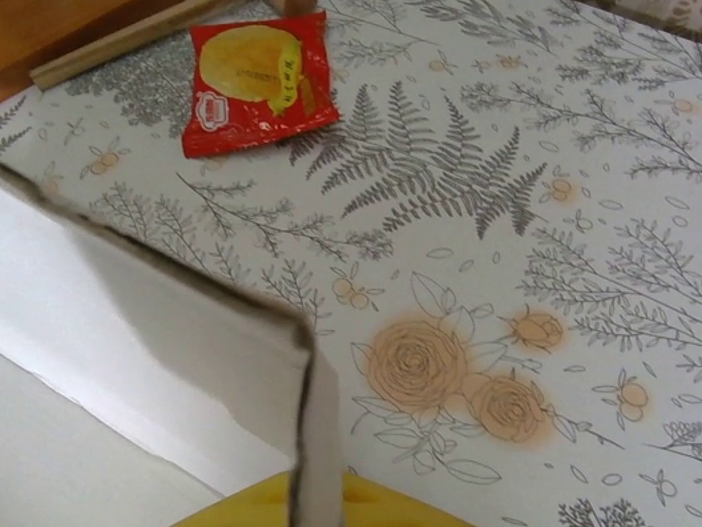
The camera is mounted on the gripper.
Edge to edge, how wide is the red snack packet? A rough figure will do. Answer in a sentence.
The real width of the red snack packet is roughly 78 millimetres.
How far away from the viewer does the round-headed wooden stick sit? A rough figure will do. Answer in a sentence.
The round-headed wooden stick is at a depth of 308 millimetres.
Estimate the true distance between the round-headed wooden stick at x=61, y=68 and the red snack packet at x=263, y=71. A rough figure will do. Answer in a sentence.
Measured in 3D, the distance from the round-headed wooden stick at x=61, y=68 to the red snack packet at x=263, y=71 is 124 millimetres.
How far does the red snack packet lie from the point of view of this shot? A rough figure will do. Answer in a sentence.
The red snack packet has a depth from the camera of 291 millimetres.
